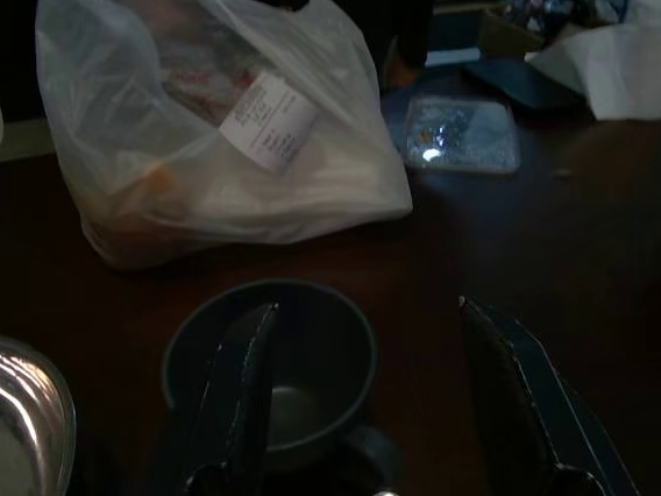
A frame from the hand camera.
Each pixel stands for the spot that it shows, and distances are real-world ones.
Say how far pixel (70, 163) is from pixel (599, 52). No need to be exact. 529 millimetres
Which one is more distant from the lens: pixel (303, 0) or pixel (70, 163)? Pixel (303, 0)
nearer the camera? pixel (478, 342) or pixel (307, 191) Pixel (478, 342)
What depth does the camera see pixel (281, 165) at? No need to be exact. 329 millimetres
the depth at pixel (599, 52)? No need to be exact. 517 millimetres
